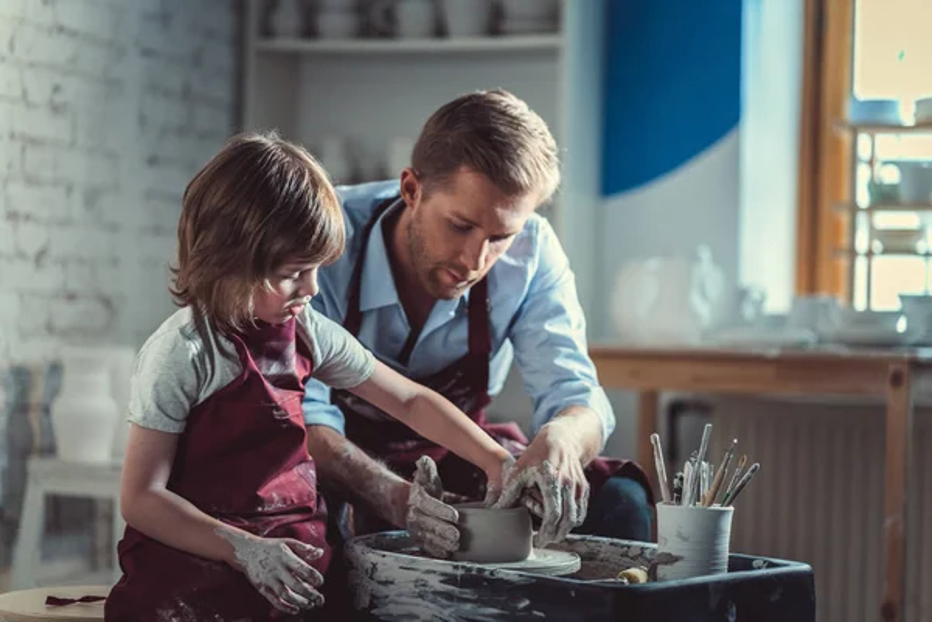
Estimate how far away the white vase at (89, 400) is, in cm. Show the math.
Opposite edges: (91, 354), (79, 462)
True size parallel to the image plane ~ 24.4 cm
Size in pixels = sqrt((91 - 79)**2 + (462 - 354)**2) = 109 px
Focal length ~ 1410 px
Distance from the camera = focal length * true size / size in pixels = 1410 * 24.4 / 109 = 315.6 cm
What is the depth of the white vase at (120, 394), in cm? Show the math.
Opposite edges: (121, 345), (121, 460)
True size parallel to the image plane ~ 26.8 cm
Size in pixels = 460 - 345 = 115 px
Distance from the camera = focal length * true size / size in pixels = 1410 * 26.8 / 115 = 328.6 cm
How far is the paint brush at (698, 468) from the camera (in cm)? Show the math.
Opposite edges: (704, 424), (695, 504)
True size parallel to the image plane ~ 9.3 cm
Size in pixels = sqrt((704 - 695)**2 + (504 - 424)**2) = 81 px
Distance from the camera = focal length * true size / size in pixels = 1410 * 9.3 / 81 = 161.9 cm
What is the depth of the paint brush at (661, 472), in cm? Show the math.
Opposite edges: (654, 433), (667, 504)
True size parallel to the image plane ~ 8.7 cm
Size in pixels = sqrt((667 - 654)**2 + (504 - 433)**2) = 72 px
Distance from the camera = focal length * true size / size in pixels = 1410 * 8.7 / 72 = 170.4 cm
